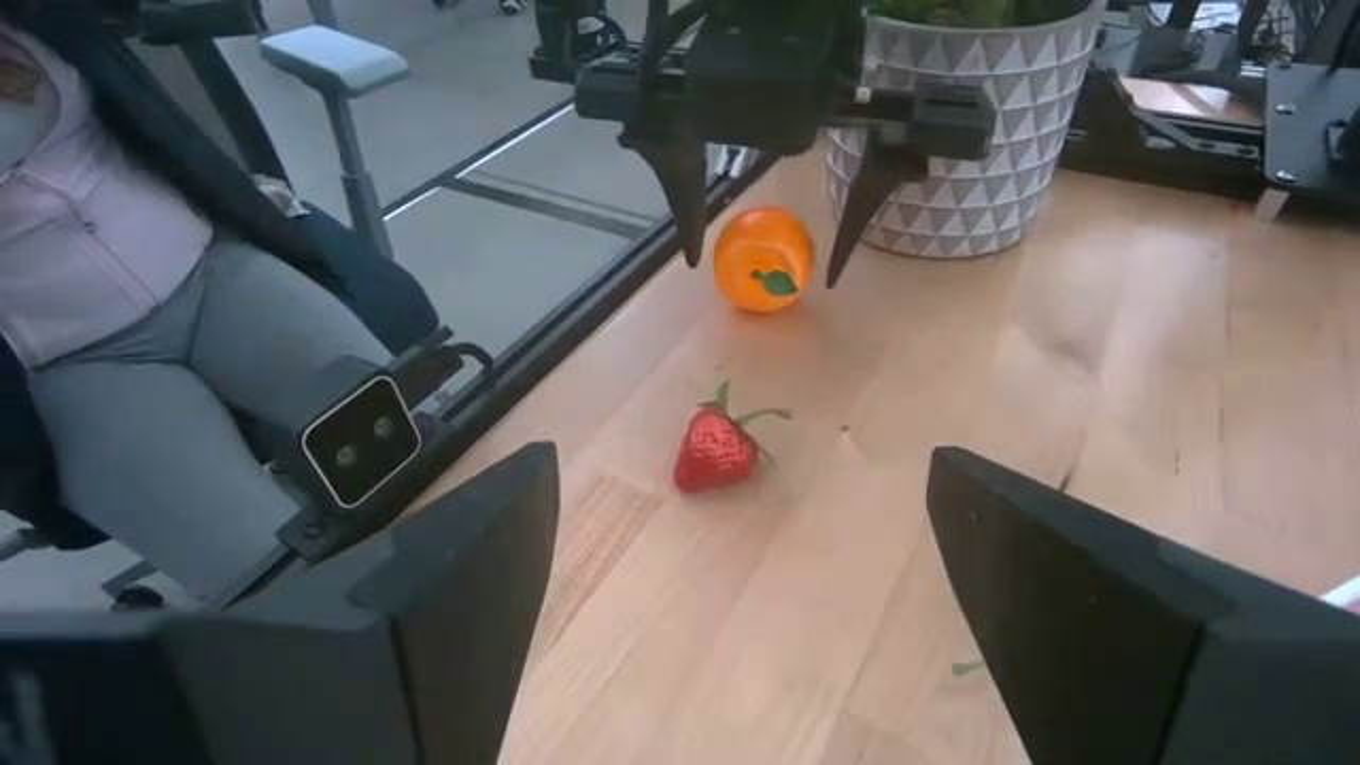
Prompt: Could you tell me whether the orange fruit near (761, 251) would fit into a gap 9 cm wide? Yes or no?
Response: yes

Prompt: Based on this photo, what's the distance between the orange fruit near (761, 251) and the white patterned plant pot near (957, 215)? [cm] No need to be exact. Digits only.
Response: 12

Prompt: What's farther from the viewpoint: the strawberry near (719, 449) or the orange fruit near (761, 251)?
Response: orange fruit

